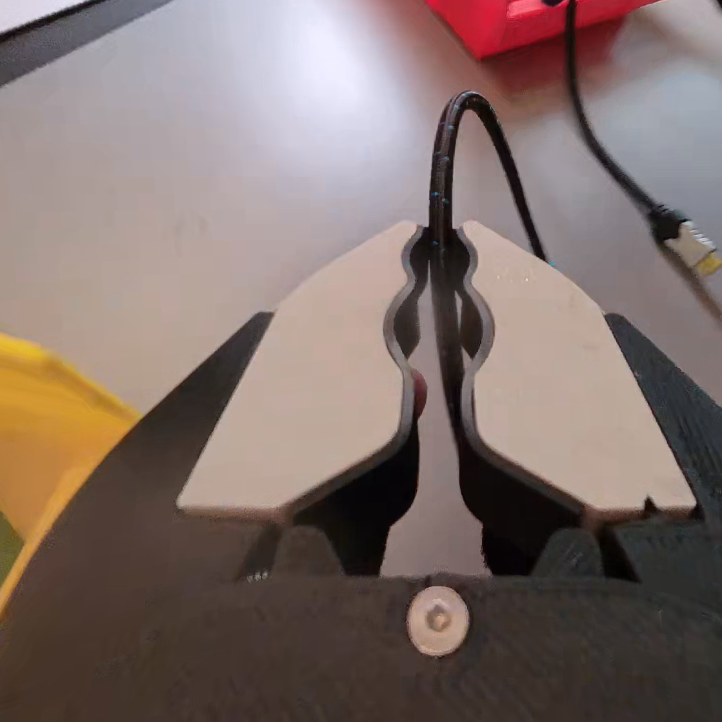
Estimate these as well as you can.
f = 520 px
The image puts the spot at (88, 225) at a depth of 28.1 cm.
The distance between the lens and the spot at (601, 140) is 34.0 cm.
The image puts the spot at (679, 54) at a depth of 38.3 cm.
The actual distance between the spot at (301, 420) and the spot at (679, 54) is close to 50.5 cm.
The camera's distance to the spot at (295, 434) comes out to 7.8 cm.
